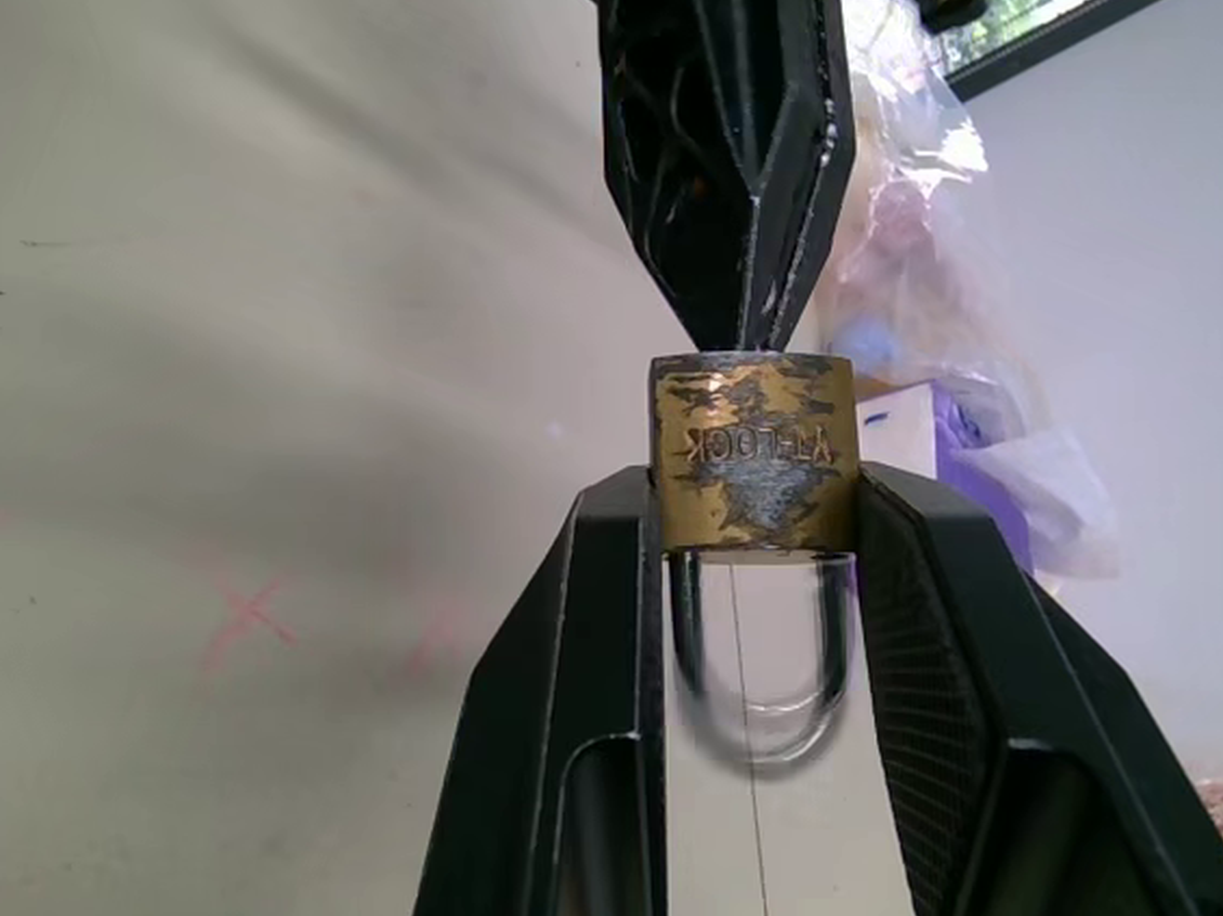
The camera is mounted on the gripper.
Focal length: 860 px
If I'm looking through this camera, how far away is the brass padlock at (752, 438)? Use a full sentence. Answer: The range from the camera to the brass padlock at (752, 438) is 9.6 centimeters.
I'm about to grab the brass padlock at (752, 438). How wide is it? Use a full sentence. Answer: The width of the brass padlock at (752, 438) is 2.3 centimeters.
